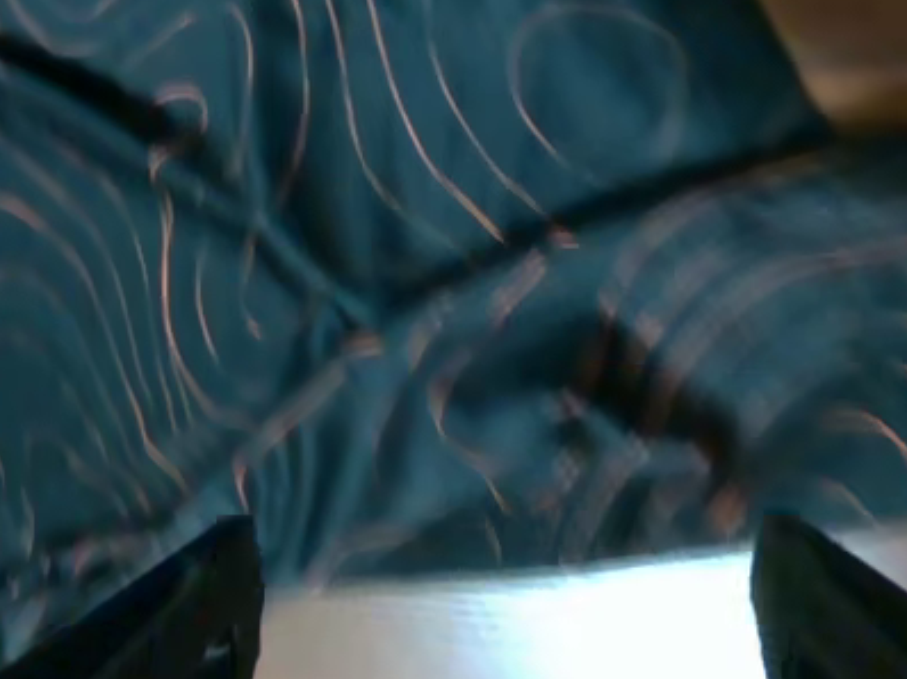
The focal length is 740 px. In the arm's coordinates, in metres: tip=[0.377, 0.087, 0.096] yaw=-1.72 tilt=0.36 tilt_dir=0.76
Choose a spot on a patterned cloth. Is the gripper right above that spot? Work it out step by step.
Patterned cloth: pixel (342, 224)
Spot straight below the gripper: (617, 353)
Offset right in the picture: about -0.079 m
Offset up in the picture: about 0.032 m
Picture right, in the arm's axes = (cos(yaw), sin(yaw)) = (cos(-1.72), sin(-1.72)) = (-0.149, -0.989)
Picture up, in the arm's axes = (-sin(yaw), cos(yaw)) = (0.989, -0.149)
Move = offset right * picture right + offset up * picture up = -0.079 * (-0.149, -0.989) + 0.032 * (0.989, -0.149) = (0.043, 0.073) m
Goal = tip + move = (0.377, 0.087) + (0.043, 0.073) = (0.420, 0.160) m
Length of the move = sqrt(0.043^2 + 0.073^2) = 0.085 m
Lined up (within 0.02 m)? 0.085 >= 0.02, so no
